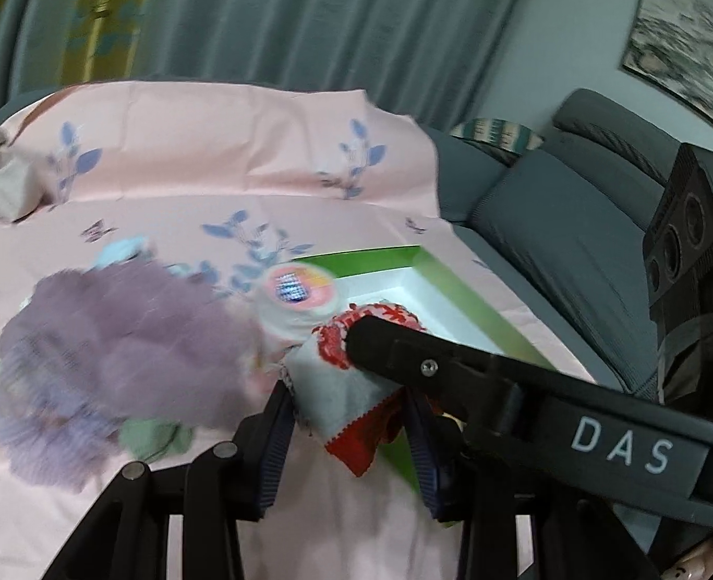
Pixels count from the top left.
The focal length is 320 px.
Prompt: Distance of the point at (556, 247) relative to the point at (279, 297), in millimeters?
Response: Measured in 3D, the distance from the point at (279, 297) to the point at (556, 247) is 740 millimeters.

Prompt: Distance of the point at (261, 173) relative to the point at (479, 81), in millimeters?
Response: Measured in 3D, the distance from the point at (479, 81) to the point at (261, 173) is 1201 millimeters.

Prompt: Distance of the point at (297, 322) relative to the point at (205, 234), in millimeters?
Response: Measured in 3D, the distance from the point at (205, 234) to the point at (297, 322) is 291 millimeters.

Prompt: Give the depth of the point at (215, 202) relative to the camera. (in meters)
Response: The range from the camera to the point at (215, 202) is 0.489 meters.

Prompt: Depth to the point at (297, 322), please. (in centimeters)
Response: The depth of the point at (297, 322) is 19.9 centimeters.

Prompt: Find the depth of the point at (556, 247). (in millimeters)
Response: In this image, the depth of the point at (556, 247) is roughly 685 millimeters.

